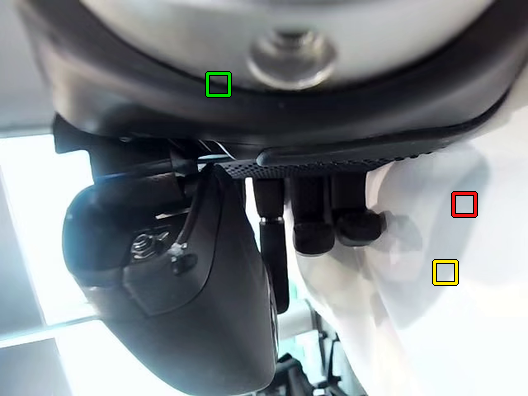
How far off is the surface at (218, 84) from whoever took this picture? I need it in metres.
0.052
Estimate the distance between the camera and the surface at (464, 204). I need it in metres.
0.093
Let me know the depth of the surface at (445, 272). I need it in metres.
0.104
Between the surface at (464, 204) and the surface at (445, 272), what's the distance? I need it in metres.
0.030
